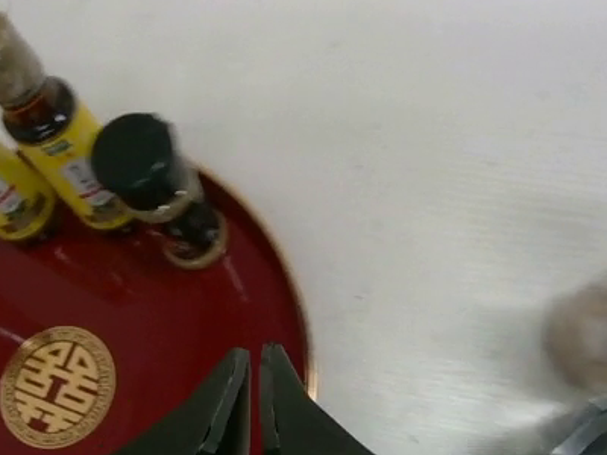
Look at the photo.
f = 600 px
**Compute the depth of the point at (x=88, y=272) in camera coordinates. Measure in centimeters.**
35.8 centimeters

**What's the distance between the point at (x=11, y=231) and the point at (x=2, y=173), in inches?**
1.8 inches

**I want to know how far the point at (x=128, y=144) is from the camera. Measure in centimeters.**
26.6 centimeters

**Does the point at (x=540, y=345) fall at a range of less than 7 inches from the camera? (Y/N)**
N

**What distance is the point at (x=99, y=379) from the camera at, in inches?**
12.9 inches

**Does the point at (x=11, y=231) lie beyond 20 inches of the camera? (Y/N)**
N

